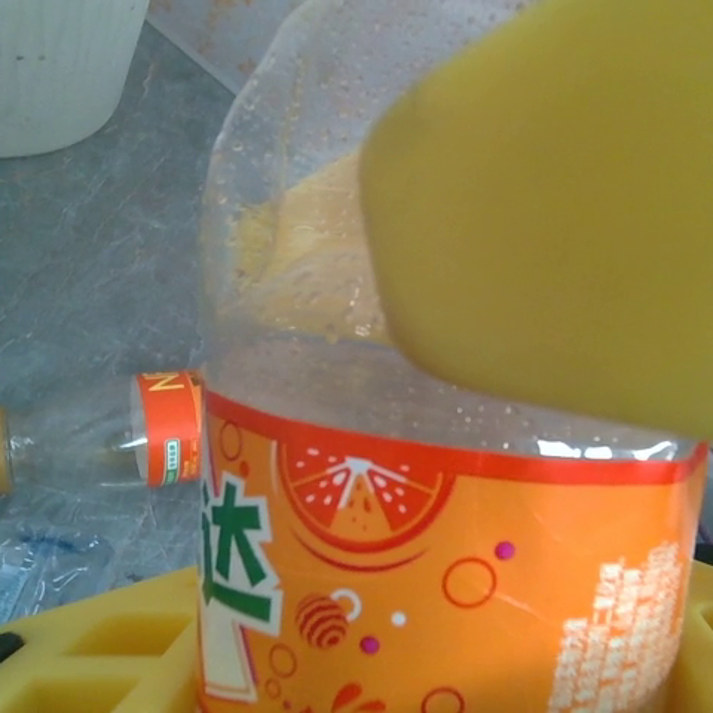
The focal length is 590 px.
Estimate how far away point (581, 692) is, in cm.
5.3
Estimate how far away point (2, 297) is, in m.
0.323
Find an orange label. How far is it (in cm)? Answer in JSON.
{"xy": [389, 575], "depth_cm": 5.1}
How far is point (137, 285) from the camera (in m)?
0.371
